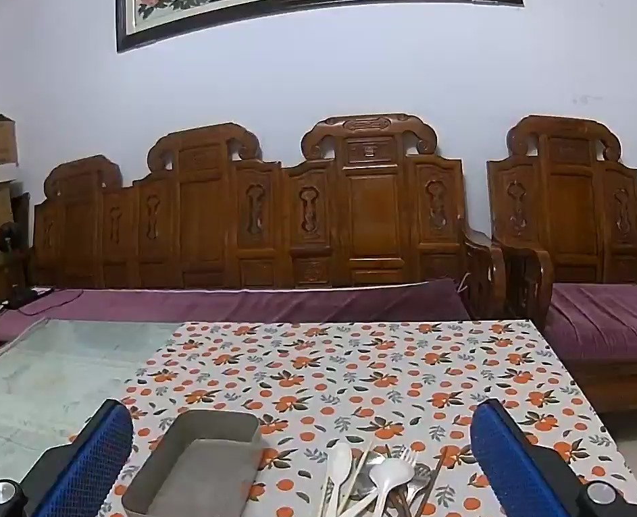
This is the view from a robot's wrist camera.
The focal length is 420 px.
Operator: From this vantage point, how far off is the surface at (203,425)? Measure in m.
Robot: approx. 0.54 meters
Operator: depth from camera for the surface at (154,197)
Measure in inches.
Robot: approx. 68 inches
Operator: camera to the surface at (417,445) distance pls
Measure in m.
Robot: approx. 0.51 meters
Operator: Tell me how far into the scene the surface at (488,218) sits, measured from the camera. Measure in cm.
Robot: approx. 155 centimeters
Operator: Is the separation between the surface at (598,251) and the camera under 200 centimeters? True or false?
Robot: true
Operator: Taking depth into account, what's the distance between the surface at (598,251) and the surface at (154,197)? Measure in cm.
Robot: approx. 187 centimeters
